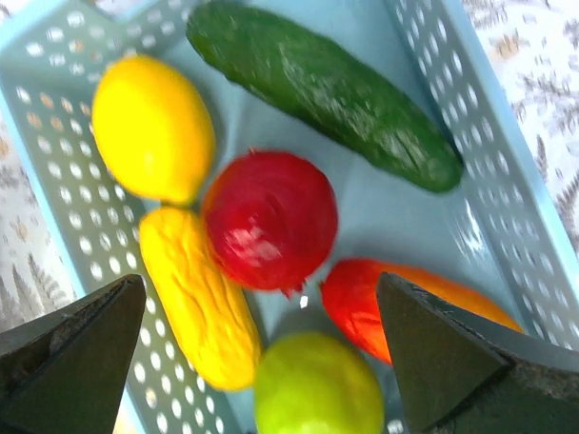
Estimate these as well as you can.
The red apple seen at (270, 222) is at a depth of 0.20 m.
The breadth of the red apple seen at (270, 222) is about 0.07 m.
Looking through the camera, the basket seen at (512, 182) is about 0.16 m away.
The red apple seen at (270, 222) and the basket seen at (512, 182) sit about 0.10 m from each other.
